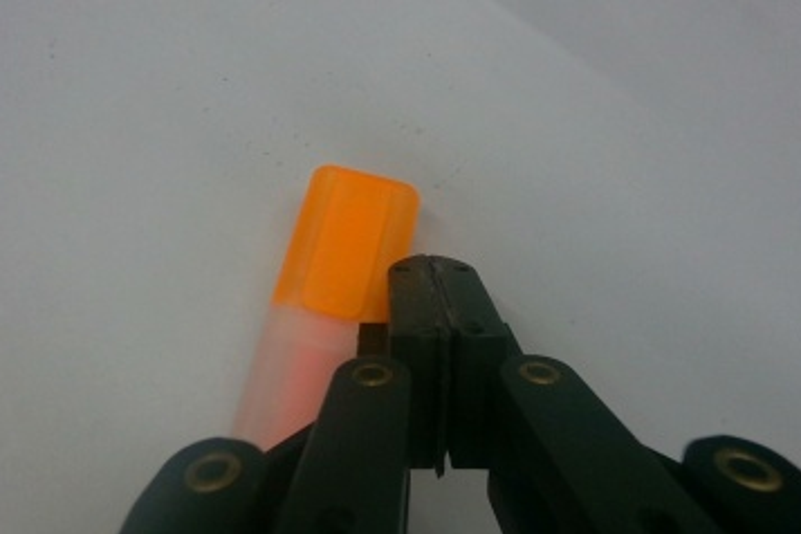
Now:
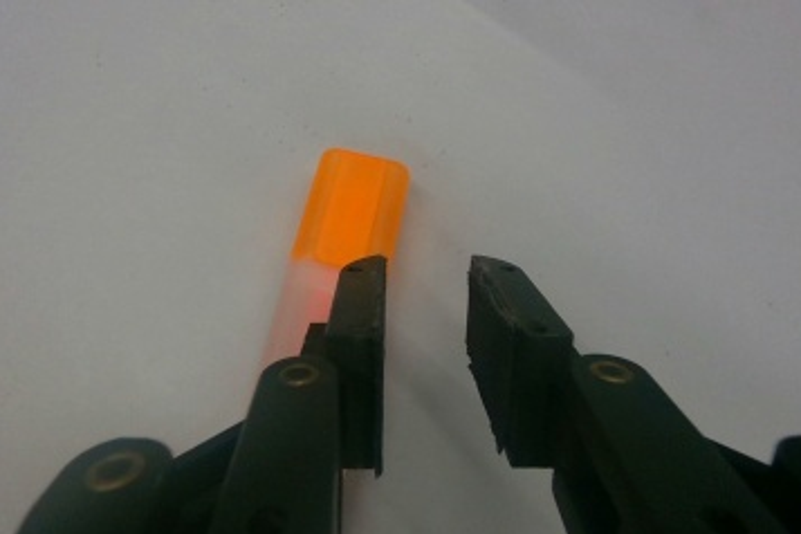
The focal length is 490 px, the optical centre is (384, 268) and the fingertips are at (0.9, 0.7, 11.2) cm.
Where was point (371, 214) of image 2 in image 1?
[373, 247]
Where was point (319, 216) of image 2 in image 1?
[308, 250]
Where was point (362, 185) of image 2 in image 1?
[362, 211]
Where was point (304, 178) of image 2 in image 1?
[292, 199]
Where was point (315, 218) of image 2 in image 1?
[302, 252]
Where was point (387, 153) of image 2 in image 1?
[392, 172]
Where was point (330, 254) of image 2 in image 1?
[321, 298]
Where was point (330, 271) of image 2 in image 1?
[320, 320]
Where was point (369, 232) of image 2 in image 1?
[370, 270]
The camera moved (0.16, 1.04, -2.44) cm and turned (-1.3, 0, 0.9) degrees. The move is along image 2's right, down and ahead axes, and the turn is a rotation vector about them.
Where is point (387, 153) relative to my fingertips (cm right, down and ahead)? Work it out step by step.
Match in image 1: (392, 172)
Lens distortion: small
Corrected for the turn = (392, 172) rotated by (1.3, 0, -0.9) degrees = (390, 160)
Shift in y = 160 - 153 = 7 px, too small to triangulate
Depth by eye ~ 15.3 cm
Right of the camera = (x - centre x) * depth / focal length = (387 - 384) * 15.3 / 490 = 0.1 cm
Down from the camera = (y - centre y) * depth / focal length = (153 - 268) * 15.3 / 490 = -3.6 cm
From the fingertips = (right, down, depth) - fingertips = (0.1, -3.6, 15.3) - (0.9, 0.7, 11.2) = (-0.8, -4.3, 4.1) cm
Would the fingertips close on that exact spot? no
